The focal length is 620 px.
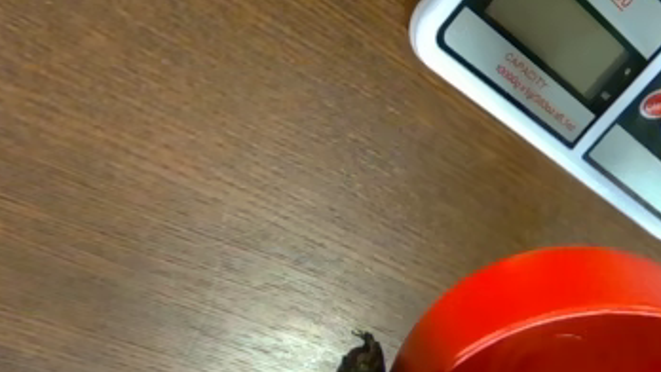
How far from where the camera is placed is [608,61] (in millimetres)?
192

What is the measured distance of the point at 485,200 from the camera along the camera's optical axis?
0.228m

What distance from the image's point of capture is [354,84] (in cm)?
19.8

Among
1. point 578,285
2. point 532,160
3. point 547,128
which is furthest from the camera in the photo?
point 532,160

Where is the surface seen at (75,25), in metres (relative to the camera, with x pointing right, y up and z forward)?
(-0.069, 0.044, 0.175)

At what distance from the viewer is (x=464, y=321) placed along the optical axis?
85 mm

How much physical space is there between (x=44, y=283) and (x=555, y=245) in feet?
0.606

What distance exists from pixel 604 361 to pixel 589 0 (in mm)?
118

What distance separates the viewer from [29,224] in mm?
197

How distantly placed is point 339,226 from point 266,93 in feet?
0.179

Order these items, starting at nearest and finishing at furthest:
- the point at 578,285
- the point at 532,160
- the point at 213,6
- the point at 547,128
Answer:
1. the point at 578,285
2. the point at 213,6
3. the point at 547,128
4. the point at 532,160

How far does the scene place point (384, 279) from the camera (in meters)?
0.233

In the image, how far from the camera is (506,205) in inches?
9.07

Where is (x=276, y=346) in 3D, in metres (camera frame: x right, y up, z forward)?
(-0.019, -0.059, 0.235)

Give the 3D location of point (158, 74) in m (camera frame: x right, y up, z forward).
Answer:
(-0.049, 0.032, 0.185)

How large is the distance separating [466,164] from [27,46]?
5.53 inches

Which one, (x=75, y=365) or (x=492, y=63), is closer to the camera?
(x=492, y=63)

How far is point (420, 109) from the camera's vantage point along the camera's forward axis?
20.6 cm

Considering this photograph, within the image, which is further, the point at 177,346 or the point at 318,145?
the point at 177,346

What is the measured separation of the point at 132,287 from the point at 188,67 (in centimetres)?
7.7

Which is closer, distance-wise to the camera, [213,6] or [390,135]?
[213,6]

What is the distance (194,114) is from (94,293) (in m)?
0.069

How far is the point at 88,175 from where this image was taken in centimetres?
19.4
